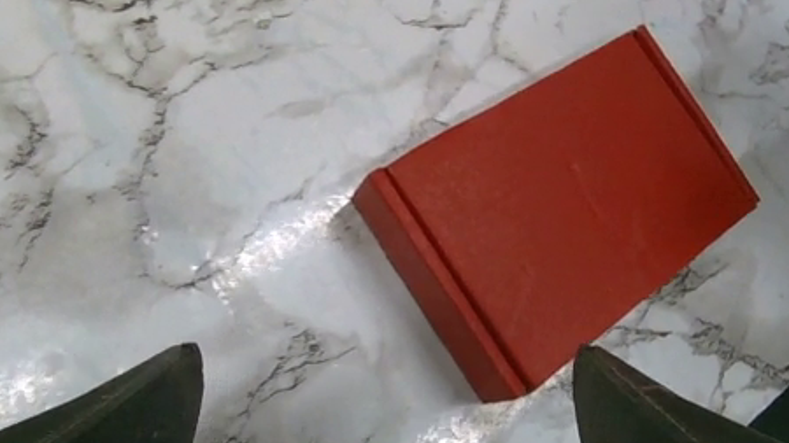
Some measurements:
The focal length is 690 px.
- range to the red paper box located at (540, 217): 0.22 m
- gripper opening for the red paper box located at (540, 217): 0.08 m
